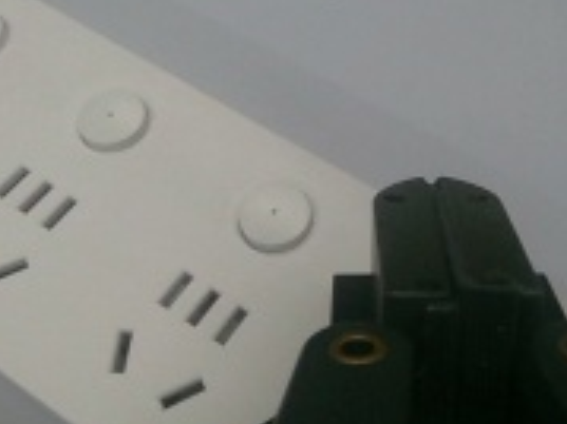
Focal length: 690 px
Tell me how far into the scene the power strip at pixel (17, 194) sits, measured from the camera.

0.140 m

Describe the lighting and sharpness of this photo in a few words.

Dim and slightly blurry

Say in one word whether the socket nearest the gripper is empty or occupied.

Empty

Determine the distance from the point at (17, 172) to the power strip at pixel (17, 194).

0.005 m

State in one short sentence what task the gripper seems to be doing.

The gripper seems to be approaching a power strip, perhaps to press a button or use a socket.

Work out whether the point at (454, 188) or the point at (17, 172) is the more distant one.

the point at (17, 172)

Estimate how far from the lens the point at (280, 191) is.

0.136 m

